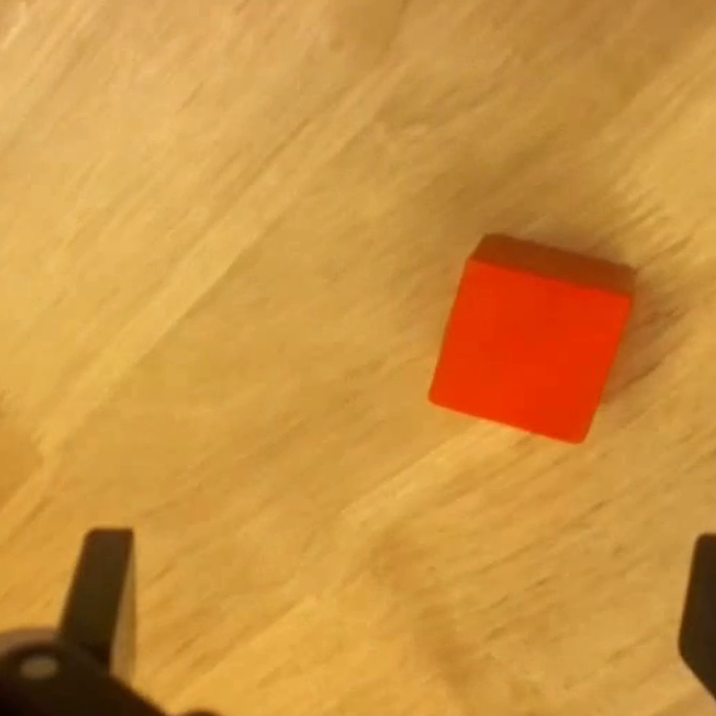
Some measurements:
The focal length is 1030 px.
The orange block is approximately 33 millimetres in width.
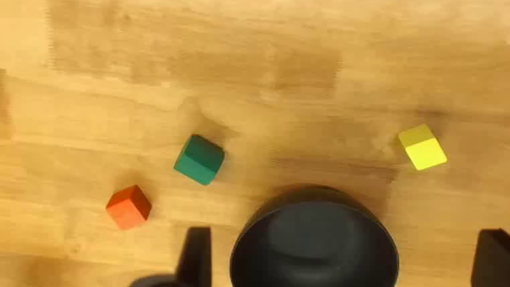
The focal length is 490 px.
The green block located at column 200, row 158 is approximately 40 millimetres in width.
